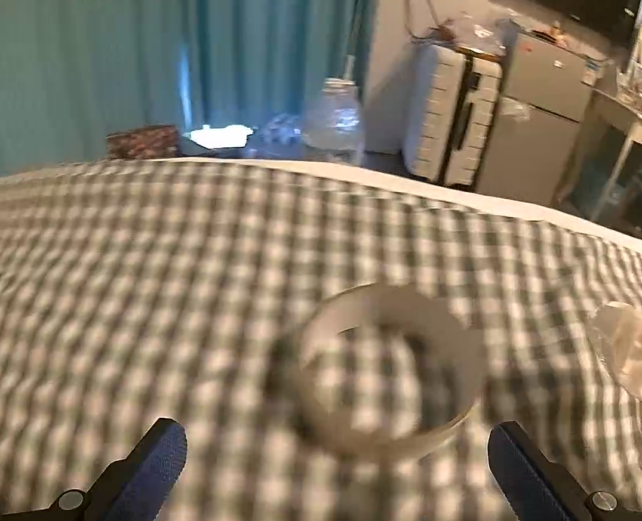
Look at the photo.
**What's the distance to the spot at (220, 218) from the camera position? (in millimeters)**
240 mm, roughly.

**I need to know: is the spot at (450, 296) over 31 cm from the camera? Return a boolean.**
False

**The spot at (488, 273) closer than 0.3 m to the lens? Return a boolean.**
True

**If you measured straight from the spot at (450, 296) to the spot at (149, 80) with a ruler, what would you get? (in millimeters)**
About 1682 mm.

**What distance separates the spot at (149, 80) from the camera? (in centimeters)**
Looks like 138.3 cm.

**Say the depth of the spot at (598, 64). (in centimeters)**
Maybe 122.7 cm.

